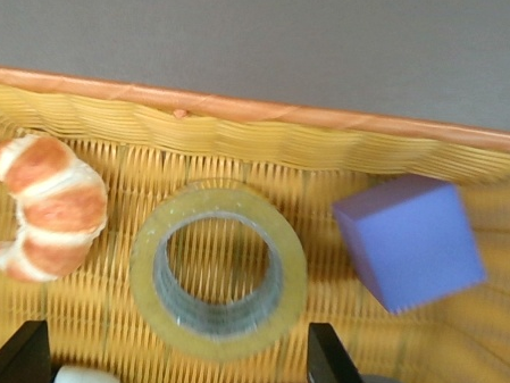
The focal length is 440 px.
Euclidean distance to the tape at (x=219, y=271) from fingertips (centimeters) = 16
